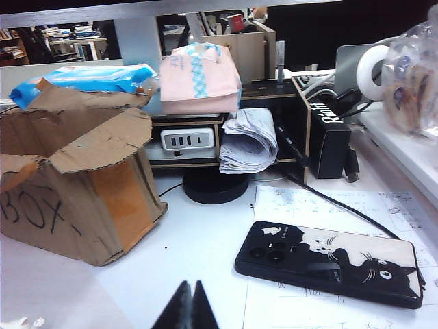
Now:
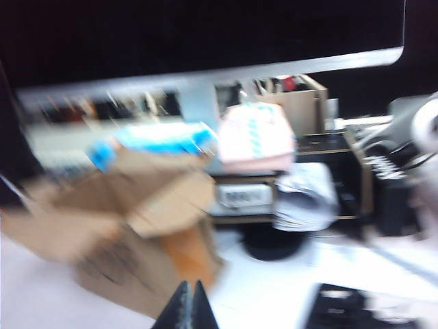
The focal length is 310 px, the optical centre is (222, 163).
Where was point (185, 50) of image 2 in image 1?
out of view
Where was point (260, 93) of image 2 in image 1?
[207, 34]
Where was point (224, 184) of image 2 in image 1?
[166, 128]
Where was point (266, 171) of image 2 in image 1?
[210, 113]
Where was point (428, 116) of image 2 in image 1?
[371, 61]
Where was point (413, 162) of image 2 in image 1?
[353, 110]
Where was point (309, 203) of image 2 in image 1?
[253, 146]
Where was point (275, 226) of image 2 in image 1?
[218, 169]
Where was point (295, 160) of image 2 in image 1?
[240, 105]
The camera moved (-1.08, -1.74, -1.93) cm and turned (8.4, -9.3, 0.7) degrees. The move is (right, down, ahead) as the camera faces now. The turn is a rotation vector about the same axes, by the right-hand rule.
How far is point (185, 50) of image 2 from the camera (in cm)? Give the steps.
In image 1: out of view, so can't triangulate
Depth by eye ≈ 48.0 cm
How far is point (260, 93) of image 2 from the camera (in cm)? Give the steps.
In image 1: (207, 34)
Lens distortion: small
Without the rotation = (207, 34) rotated by (-8.4, 9.3, -0.7) degrees = (256, 84)
Shift in y = 84 - 93 = -9 px, too small to triangulate
Depth by eye ≈ 67.4 cm
